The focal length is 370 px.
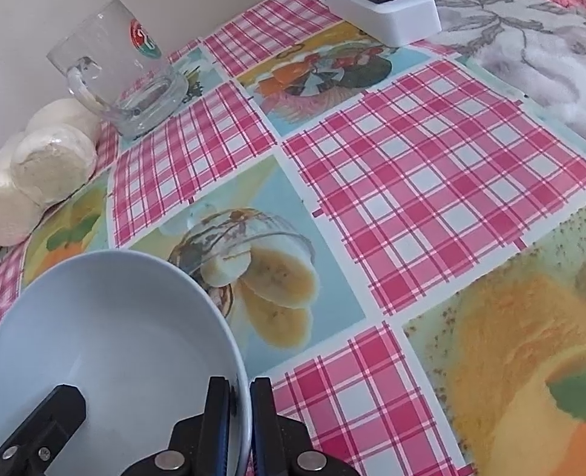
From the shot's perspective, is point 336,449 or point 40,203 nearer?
point 336,449

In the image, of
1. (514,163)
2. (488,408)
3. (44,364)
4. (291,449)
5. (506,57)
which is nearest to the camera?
(291,449)

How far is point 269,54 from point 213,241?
0.191 metres

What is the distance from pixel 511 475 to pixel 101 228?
0.272 m

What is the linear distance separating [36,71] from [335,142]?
1.424 feet

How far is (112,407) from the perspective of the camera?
12.6cm

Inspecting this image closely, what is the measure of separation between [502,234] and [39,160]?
0.331 metres

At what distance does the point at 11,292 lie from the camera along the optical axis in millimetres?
259

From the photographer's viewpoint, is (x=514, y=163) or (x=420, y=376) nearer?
(x=420, y=376)

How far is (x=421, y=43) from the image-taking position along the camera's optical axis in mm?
223

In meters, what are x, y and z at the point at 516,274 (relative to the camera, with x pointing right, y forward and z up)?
(0.084, 0.121, -0.010)

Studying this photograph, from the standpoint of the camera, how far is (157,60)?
282mm

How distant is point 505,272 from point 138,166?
25.2cm

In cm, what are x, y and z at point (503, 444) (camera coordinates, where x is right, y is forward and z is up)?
(7.0, 9.1, -6.1)

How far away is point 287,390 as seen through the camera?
130 millimetres

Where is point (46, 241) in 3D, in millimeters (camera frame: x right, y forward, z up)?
(-212, 272, 3)

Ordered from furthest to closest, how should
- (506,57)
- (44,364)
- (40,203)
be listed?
(40,203), (506,57), (44,364)

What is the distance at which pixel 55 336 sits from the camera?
0.128m

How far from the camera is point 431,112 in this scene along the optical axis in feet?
0.597

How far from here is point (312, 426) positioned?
0.118 meters

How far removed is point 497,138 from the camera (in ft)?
0.514

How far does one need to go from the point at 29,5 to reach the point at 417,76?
454mm

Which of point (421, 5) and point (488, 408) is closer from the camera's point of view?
point (488, 408)
